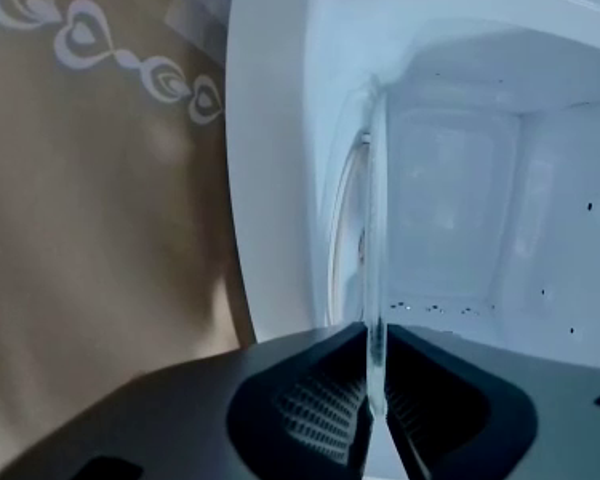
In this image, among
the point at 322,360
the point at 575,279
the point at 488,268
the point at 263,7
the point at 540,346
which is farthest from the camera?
the point at 488,268

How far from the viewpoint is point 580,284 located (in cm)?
11.6

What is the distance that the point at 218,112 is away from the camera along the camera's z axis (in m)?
0.10

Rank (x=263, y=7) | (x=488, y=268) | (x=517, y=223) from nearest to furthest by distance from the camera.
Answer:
(x=263, y=7) < (x=517, y=223) < (x=488, y=268)

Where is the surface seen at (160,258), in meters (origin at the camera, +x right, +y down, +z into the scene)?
(-0.049, 0.007, 0.085)

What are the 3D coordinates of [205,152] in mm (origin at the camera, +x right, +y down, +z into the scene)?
(-39, -33, 96)

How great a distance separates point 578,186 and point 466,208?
0.15 meters

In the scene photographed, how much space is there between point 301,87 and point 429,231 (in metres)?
0.30

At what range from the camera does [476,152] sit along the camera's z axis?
9.39 inches

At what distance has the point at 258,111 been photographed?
6.9 cm

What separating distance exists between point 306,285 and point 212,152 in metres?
0.07

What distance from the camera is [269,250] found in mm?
88

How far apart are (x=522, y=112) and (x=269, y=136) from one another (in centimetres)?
29.2

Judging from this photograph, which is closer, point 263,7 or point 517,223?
point 263,7

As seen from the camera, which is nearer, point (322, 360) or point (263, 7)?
point (263, 7)

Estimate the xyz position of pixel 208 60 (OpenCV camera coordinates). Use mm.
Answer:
(-40, -68, 83)

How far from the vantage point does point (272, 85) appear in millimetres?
64

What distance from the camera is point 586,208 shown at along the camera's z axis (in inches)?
4.27

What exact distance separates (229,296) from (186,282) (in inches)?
1.14

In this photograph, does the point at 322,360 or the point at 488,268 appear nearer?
the point at 322,360

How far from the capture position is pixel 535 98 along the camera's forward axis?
0.428ft

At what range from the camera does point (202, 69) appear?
0.270ft

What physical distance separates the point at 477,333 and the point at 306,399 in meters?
0.29
